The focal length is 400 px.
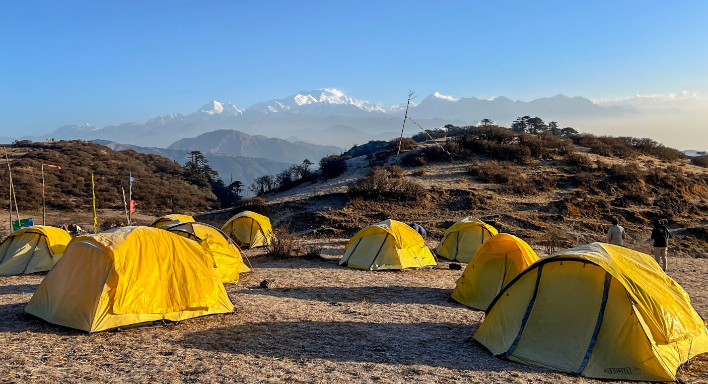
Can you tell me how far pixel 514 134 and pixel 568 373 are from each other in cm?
3267

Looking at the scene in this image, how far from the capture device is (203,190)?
1819 inches

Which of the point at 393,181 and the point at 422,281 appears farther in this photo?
the point at 393,181

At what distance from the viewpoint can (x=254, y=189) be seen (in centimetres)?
3938

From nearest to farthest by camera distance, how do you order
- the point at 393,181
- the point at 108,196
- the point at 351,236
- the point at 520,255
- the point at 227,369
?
the point at 227,369 → the point at 520,255 → the point at 351,236 → the point at 393,181 → the point at 108,196

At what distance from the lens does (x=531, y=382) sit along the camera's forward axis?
16.5 feet

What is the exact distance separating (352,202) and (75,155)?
124ft

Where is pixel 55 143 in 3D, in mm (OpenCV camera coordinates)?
(-37534, -6036, 50632)

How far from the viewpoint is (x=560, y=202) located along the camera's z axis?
77.1 feet

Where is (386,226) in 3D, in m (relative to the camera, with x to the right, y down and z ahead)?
(1.09, 1.16, 13.43)

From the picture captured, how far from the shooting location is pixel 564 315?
5.79 metres

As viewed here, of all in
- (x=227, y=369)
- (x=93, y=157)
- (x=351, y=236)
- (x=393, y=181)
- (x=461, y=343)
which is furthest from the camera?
(x=93, y=157)

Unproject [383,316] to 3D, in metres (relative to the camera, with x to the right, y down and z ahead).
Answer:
(0.60, 2.54, 8.19)

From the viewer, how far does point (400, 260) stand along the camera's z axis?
13.3 m

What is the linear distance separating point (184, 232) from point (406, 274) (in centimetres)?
687

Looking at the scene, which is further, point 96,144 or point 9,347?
point 96,144

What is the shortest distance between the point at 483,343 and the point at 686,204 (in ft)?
83.2

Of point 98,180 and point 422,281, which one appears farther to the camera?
point 98,180

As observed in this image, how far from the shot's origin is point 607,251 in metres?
6.12

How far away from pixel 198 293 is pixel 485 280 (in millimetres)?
6445

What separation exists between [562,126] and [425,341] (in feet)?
186

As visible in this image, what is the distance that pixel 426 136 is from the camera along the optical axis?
1724 inches

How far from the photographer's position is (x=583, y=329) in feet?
18.2
